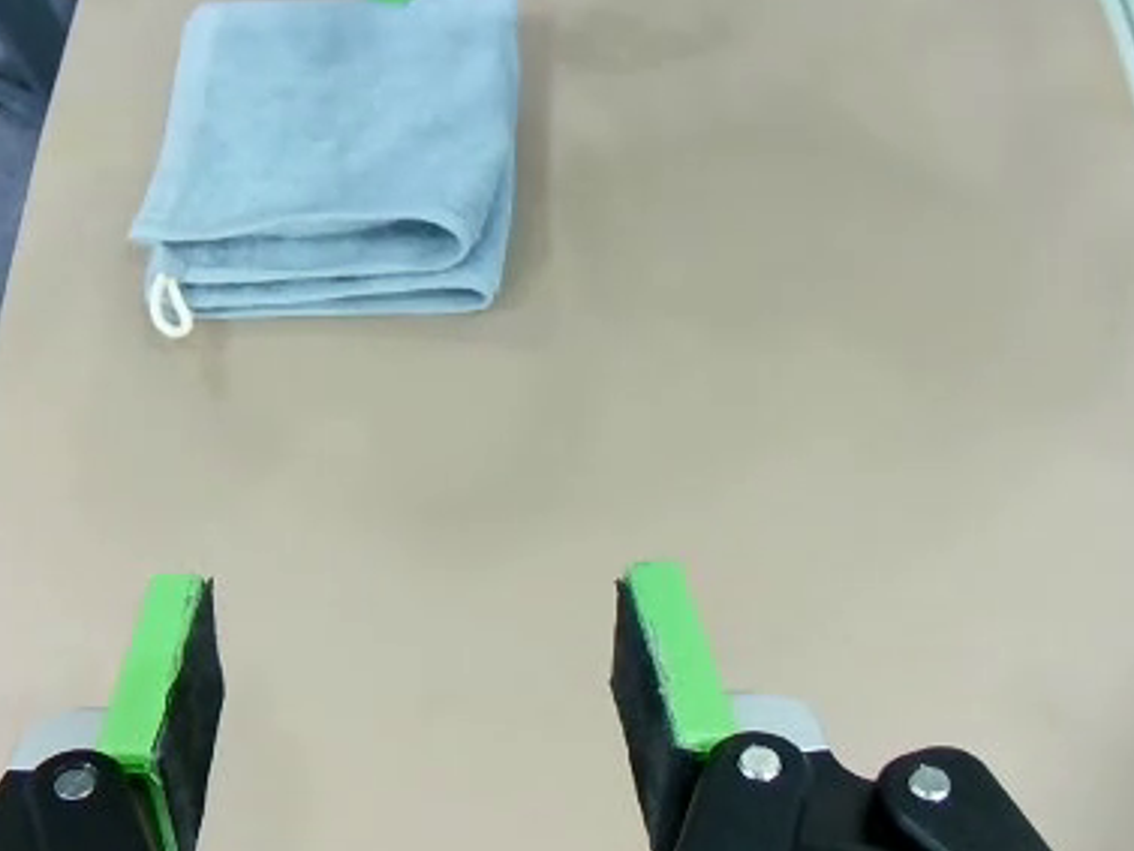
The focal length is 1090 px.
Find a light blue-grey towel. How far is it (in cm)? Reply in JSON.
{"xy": [338, 151], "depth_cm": 52.9}
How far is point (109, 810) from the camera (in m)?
0.094
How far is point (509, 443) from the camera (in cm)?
46.9
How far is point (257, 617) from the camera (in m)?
0.457
